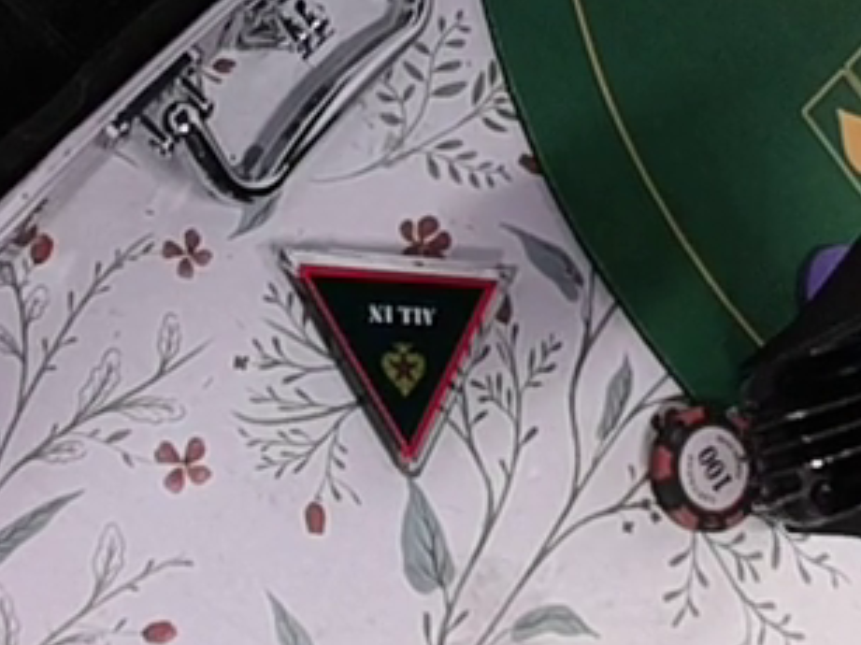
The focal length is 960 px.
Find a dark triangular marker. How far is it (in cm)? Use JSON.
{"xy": [402, 326], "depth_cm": 25.6}
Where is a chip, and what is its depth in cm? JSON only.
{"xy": [702, 475], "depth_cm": 28.1}
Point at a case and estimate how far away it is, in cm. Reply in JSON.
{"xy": [21, 18], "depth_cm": 21.6}
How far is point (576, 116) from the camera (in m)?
0.313
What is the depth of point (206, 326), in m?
0.235
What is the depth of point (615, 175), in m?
0.311
